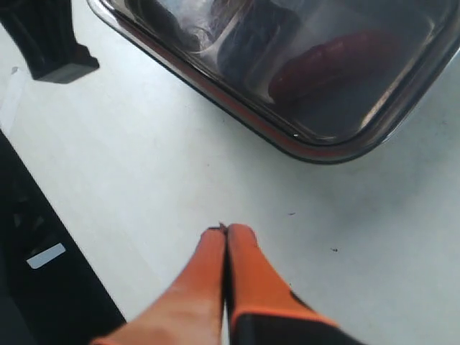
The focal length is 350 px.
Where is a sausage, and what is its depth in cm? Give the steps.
Location: (350, 57)
Edges: (269, 85), (394, 42)
Apparent span = sqrt((394 - 269)^2 + (85 - 42)^2) = 132 px
Real span: about 9.7 cm
Depth = focal length * real span / apparent span = 350 * 9.7 / 132 = 25.7 cm
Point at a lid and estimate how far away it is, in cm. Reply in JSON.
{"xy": [331, 72], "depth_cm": 26.2}
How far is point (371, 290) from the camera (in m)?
0.252
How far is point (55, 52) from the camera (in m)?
0.144
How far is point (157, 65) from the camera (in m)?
0.322
